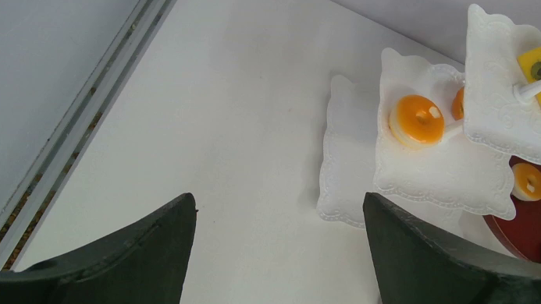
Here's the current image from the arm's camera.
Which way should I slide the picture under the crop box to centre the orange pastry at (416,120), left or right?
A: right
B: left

B: left

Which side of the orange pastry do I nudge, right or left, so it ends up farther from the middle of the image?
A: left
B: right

A: left

